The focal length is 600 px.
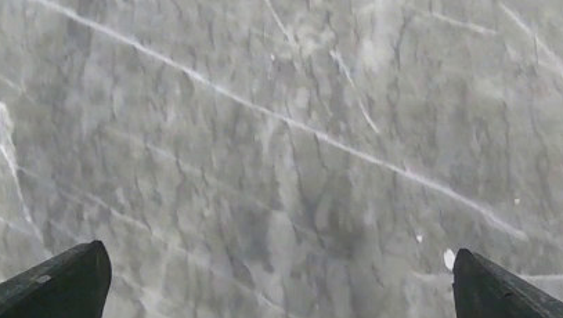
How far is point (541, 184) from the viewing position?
0.249 m

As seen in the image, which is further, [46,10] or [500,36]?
[46,10]

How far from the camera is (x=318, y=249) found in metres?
0.257

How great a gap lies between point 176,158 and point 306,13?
0.305 feet

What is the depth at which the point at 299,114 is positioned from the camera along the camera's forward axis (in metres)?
0.277

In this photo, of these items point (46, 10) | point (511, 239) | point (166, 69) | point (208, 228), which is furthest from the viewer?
point (46, 10)

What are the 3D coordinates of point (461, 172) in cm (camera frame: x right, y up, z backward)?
(7.8, -0.6, -25.6)

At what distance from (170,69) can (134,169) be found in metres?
0.052

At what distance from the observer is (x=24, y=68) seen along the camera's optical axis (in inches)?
12.17

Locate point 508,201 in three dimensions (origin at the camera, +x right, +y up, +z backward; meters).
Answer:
(0.097, -0.018, -0.250)

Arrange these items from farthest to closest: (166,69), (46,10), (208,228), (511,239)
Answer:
1. (46,10)
2. (166,69)
3. (208,228)
4. (511,239)

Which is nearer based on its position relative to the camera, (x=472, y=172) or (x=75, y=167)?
(x=472, y=172)

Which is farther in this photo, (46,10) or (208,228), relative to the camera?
(46,10)

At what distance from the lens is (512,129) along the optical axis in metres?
0.258

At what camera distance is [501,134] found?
25.8cm

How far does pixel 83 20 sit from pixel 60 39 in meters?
0.015

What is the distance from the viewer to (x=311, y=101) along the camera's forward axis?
27.7 centimetres

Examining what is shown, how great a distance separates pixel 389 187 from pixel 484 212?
42 millimetres

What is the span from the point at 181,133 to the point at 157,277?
68 mm

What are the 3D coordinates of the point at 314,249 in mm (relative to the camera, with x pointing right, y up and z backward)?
(15, -40, -258)

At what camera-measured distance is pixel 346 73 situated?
27.8 cm

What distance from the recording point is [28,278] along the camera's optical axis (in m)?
0.116

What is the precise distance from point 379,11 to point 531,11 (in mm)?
69
